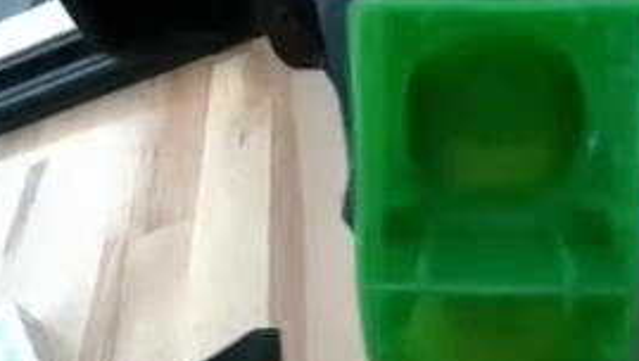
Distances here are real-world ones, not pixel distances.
How much is the distance from pixel [478, 207] to pixel [348, 336]? Reply in plain English. Answer: I get 9.2in.
How much is the distance from pixel [473, 84] to pixel [592, 233]? Reply in plain English. Answer: I get 0.9in.
How much is the distance from pixel [383, 264] to pixel [3, 288]? Reply in plain English. Answer: I get 15.7in.
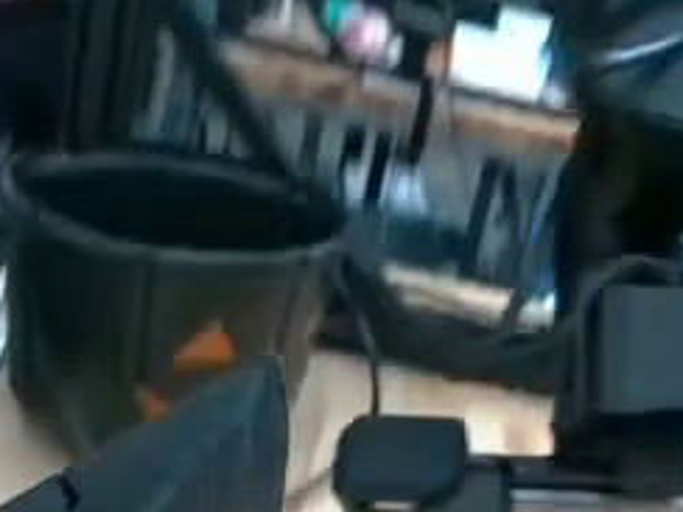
How much is the distance from pixel [550, 102] to pixel [32, 247]? Reply in plain English. Answer: I get 54.4in.
How much is the distance from pixel [37, 289] to pixel [57, 202]? Reply in plain English. Answer: I get 3.5in.
How much is the distance from pixel [667, 222] to pixel [538, 34]? Reply in plain English. Answer: I get 63.8in.
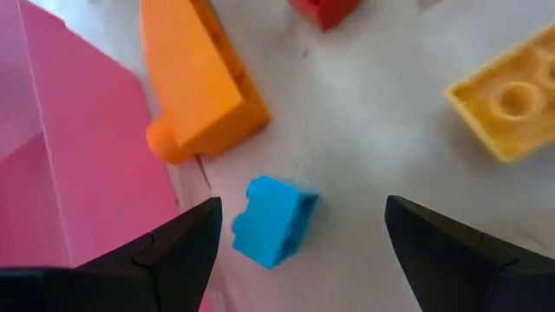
How much is the distance from pixel [167, 293] to pixel [63, 94]? Reply in plain English. Answer: I get 4.0in.
How much is the distance from pixel [191, 14] to pixel [223, 198]? Reply in plain English. Answer: I get 3.6in.
How much is the distance from pixel [374, 240] to pixel [74, 124]? Reply in plain English. Answer: I get 5.4in.
